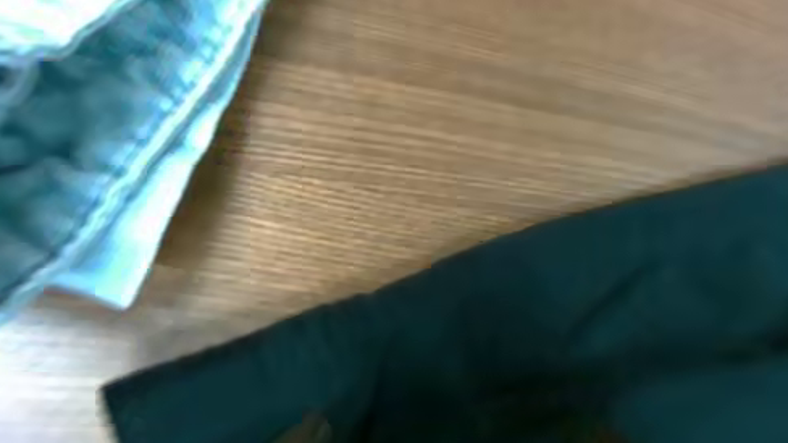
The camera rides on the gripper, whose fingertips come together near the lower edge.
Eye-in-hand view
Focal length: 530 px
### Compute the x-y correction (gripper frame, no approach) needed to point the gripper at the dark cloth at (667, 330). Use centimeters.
Shift 8.0 centimeters to the right and 4.3 centimeters down.

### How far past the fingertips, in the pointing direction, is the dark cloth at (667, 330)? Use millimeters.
Estimated 95 millimeters.

